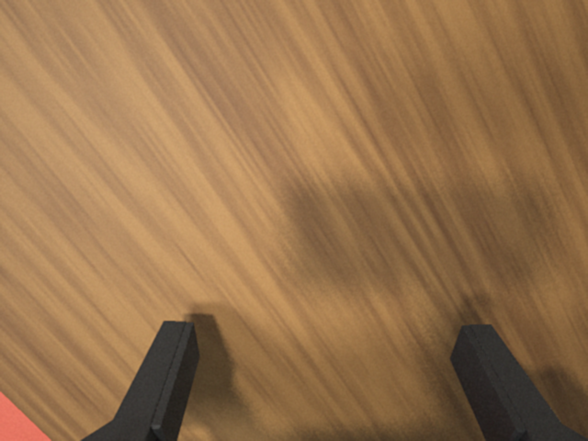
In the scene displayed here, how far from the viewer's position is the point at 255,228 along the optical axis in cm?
10.3

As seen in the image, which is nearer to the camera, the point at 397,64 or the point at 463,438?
the point at 397,64

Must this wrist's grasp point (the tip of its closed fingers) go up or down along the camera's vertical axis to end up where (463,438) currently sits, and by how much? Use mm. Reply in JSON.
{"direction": "down", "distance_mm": 44}

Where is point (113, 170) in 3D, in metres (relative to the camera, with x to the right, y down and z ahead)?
(-0.048, -0.013, 0.096)

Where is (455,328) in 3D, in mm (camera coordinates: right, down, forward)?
(53, 35, 116)

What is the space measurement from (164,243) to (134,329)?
0.092 ft

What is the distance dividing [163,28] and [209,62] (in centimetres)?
1.4

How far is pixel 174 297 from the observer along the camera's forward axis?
10.5cm

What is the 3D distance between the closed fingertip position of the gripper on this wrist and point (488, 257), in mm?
58

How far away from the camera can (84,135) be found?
0.093 m

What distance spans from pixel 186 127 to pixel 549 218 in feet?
0.369

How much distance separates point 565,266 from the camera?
0.380 ft

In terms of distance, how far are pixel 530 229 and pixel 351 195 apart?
0.059m

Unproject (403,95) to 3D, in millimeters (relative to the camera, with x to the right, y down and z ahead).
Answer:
(30, -35, 99)

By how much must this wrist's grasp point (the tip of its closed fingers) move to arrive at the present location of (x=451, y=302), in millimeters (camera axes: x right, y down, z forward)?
(41, -7, 16)

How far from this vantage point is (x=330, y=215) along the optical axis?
4.10 inches

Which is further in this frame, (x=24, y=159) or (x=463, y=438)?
(x=463, y=438)

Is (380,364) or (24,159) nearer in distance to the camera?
(24,159)

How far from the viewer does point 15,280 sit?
9.9 cm

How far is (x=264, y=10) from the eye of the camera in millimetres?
91

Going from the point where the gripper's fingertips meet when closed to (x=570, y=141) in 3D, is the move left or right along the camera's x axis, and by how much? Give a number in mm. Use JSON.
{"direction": "right", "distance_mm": 74}

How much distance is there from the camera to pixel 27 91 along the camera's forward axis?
90mm

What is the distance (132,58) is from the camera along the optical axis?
0.297 ft
